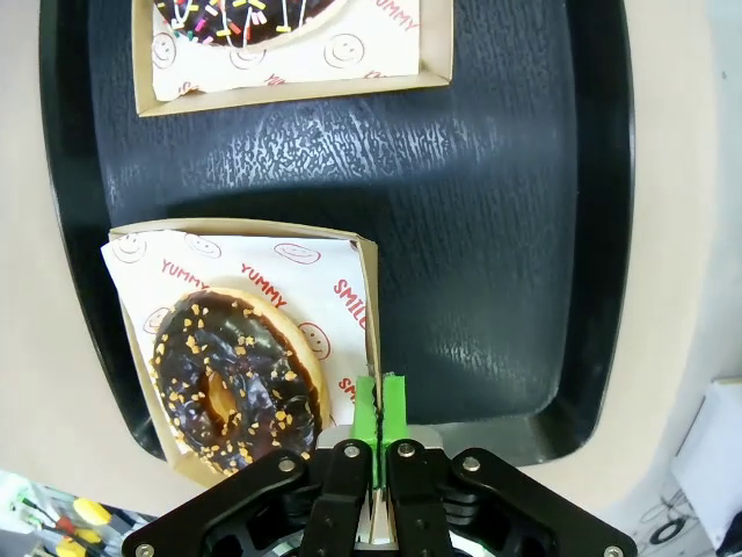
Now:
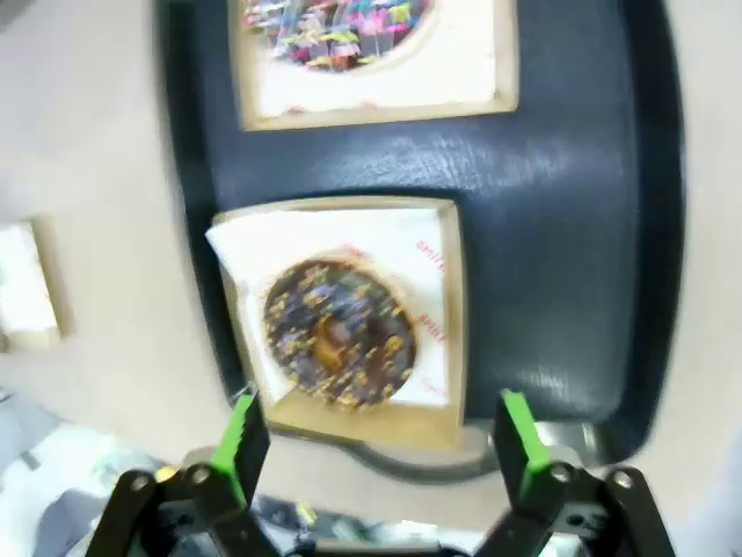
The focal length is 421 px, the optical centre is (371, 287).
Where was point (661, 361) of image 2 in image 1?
[606, 348]
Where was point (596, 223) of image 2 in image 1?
[531, 207]
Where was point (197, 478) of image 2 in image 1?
on the gripper
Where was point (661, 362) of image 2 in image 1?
[606, 349]
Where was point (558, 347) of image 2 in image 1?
[493, 340]
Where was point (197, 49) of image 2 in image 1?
[88, 29]
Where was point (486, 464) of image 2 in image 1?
hidden
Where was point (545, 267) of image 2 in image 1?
[476, 256]
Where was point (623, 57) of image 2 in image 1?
[561, 31]
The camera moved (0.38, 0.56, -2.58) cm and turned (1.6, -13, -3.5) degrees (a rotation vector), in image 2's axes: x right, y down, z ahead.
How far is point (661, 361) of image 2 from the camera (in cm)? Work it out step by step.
Same point in image 1: (606, 348)
Lens distortion: too large to triangulate
Estimated depth ≈ 18.7 cm
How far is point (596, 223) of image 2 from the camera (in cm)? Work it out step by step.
Same point in image 1: (531, 207)
Lens distortion: too large to triangulate
Estimated depth ≈ 19.8 cm
